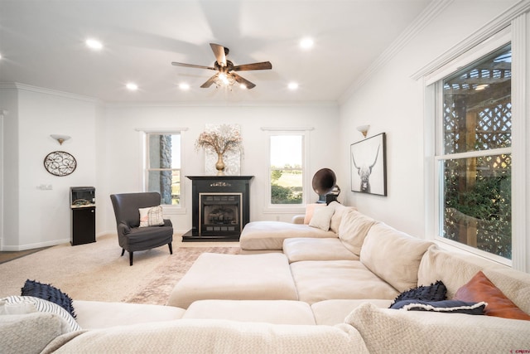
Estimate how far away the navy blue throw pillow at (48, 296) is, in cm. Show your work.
Endpoints: (20, 288), (74, 311)
Physical size ~ 27.2 cm
Size in pixels = sqrt((74 - 20)**2 + (311 - 288)**2) = 59 px
Focal length ~ 230 px
Distance from the camera = focal length * physical size / size in pixels = 230 * 27.2 / 59 = 106.0 cm
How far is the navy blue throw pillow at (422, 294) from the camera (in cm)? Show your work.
Endpoints: (390, 305), (447, 297)
Physical size ~ 29.3 cm
Size in pixels = sqrt((447 - 390)**2 + (305 - 297)**2) = 58 px
Distance from the camera = focal length * physical size / size in pixels = 230 * 29.3 / 58 = 116.2 cm
